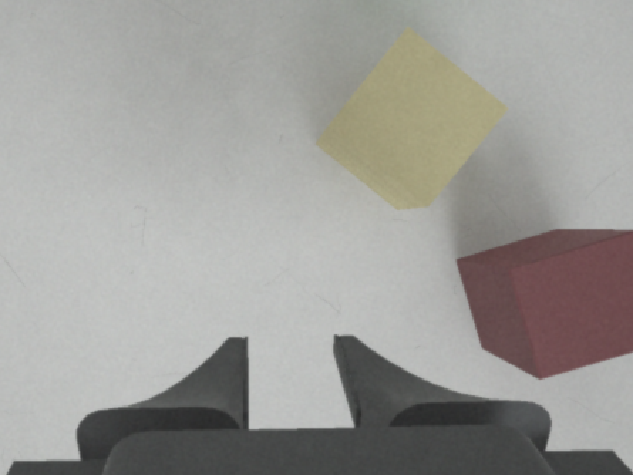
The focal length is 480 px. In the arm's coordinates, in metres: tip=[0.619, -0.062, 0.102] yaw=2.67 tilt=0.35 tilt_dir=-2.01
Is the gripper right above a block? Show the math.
Block: pixel (411, 124)
Where the gripper would land: (283, 319)
Error right in the image ≈ 0.032 m
Error up in the image ≈ 0.056 m
Image right, in the arm's axes = (cos(yaw), sin(yaw)) = (cos(2.67), sin(2.67)) = (-0.891, 0.454)
Image up, in the arm's axes = (-sin(yaw), cos(yaw)) = (-0.454, -0.891)
Move = error right × image right + error up × image up = 0.032 × (-0.891, 0.454) + 0.056 × (-0.454, -0.891) = (-0.054, -0.035) m
Goal = tip + move = (0.619, -0.062) + (-0.054, -0.035) = (0.565, -0.097) m
Length of the move = √((-0.054)² + (-0.035)²) = 0.064 m
Lined up (within 0.02 m)? 0.064 ≥ 0.02, so no
